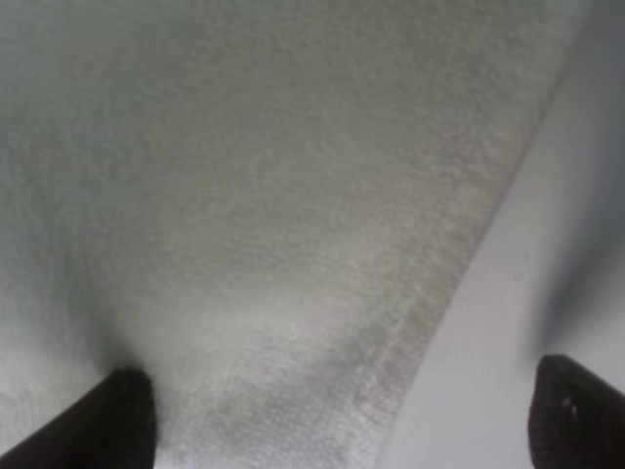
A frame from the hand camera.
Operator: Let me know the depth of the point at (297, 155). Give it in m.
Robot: approximately 0.10 metres
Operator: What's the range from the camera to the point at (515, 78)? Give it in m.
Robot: approximately 0.10 metres
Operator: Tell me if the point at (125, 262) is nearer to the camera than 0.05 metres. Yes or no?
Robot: no
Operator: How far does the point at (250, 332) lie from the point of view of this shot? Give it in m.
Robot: approximately 0.11 metres
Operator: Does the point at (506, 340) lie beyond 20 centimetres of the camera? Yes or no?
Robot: no
